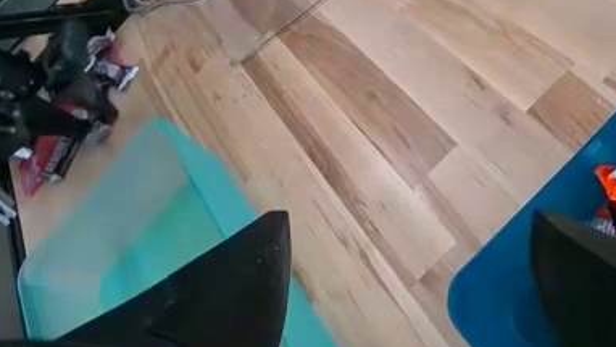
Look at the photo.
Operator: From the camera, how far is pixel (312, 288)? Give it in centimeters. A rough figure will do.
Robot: 37
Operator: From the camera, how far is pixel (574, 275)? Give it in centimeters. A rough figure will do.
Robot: 8
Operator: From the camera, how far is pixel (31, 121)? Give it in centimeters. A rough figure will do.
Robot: 57
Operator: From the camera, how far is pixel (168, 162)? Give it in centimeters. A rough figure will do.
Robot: 47
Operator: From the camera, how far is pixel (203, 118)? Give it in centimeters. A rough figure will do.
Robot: 51
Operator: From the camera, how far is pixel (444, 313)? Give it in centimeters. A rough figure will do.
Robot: 31
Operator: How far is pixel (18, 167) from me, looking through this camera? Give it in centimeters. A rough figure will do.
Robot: 68
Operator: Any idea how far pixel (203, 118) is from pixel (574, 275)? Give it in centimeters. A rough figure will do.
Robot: 45
